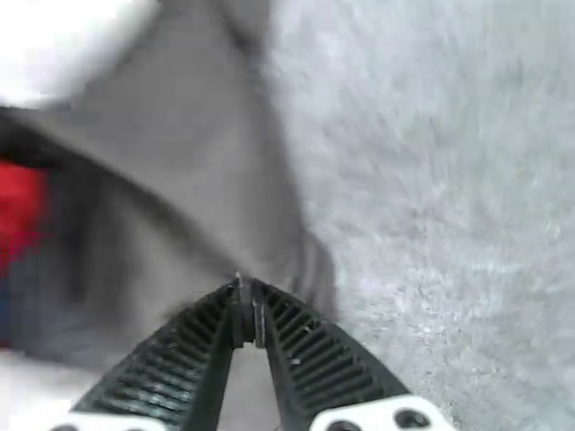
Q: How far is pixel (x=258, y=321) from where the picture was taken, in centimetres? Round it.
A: 11 centimetres from the camera.
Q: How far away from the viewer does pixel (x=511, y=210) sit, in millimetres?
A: Somewhere near 156 millimetres.
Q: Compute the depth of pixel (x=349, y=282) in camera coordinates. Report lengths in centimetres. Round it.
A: Estimated at 17 centimetres.
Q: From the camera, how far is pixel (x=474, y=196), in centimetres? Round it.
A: 16 centimetres.
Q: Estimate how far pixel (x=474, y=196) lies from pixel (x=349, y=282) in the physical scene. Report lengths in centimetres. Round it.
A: approx 5 centimetres
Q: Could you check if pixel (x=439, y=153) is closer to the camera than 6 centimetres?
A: no
